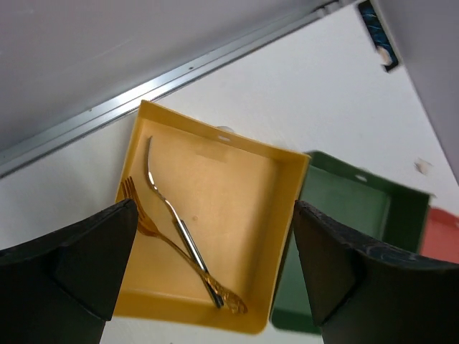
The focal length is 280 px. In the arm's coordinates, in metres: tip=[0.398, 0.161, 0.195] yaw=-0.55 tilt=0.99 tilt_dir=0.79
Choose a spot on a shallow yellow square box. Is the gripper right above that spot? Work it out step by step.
Shallow yellow square box: pixel (229, 194)
Where the gripper would land: (168, 198)
Offset right in the image ≈ 0.074 m
Offset up in the image ≈ 0.004 m
Image right, in the arm's axes = (cos(yaw), sin(yaw)) = (cos(-0.55), sin(-0.55)) = (0.853, -0.523)
Image up, in the arm's axes = (-sin(yaw), cos(yaw)) = (0.523, 0.853)
Move = offset right * image right + offset up * image up = 0.074 * (0.853, -0.523) + 0.004 * (0.523, 0.853) = (0.065, -0.035) m
Goal = tip + move = (0.398, 0.161) + (0.065, -0.035) = (0.463, 0.126) m
Length of the move = sqrt(0.065^2 + (-0.035)^2) = 0.074 m
Lined up (within 0.02 m)? 0.074 >= 0.02, so no
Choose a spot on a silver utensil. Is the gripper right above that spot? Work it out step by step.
Silver utensil: pixel (189, 241)
Where the gripper would land: (168, 198)
Offset right in the image ≈ 0.024 m
Offset up in the image ≈ -0.050 m
Image right, in the arm's axes = (cos(yaw), sin(yaw)) = (cos(-0.55), sin(-0.55)) = (0.853, -0.523)
Image up, in the arm's axes = (-sin(yaw), cos(yaw)) = (0.523, 0.853)
Move = offset right * image right + offset up * image up = 0.024 * (0.853, -0.523) + (-0.050) * (0.523, 0.853) = (-0.006, -0.055) m
Goal = tip + move = (0.398, 0.161) + (-0.006, -0.055) = (0.392, 0.106) m
Length of the move = sqrt((-0.006)^2 + (-0.055)^2) = 0.055 m
Lined up (within 0.02 m)? 0.055 >= 0.02, so no
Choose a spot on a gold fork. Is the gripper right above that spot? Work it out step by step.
Gold fork: pixel (154, 231)
Where the gripper would land: (168, 198)
Offset right in the image ≈ -0.015 m
Offset up in the image ≈ -0.036 m
Image right, in the arm's axes = (cos(yaw), sin(yaw)) = (cos(-0.55), sin(-0.55)) = (0.853, -0.523)
Image up, in the arm's axes = (-sin(yaw), cos(yaw)) = (0.523, 0.853)
Move = offset right * image right + offset up * image up = -0.015 * (0.853, -0.523) + (-0.036) * (0.523, 0.853) = (-0.032, -0.023) m
Goal = tip + move = (0.398, 0.161) + (-0.032, -0.023) = (0.366, 0.138) m
Length of the move = sqrt((-0.032)^2 + (-0.023)^2) = 0.039 m
Lined up (within 0.02 m)? 0.039 >= 0.02, so no
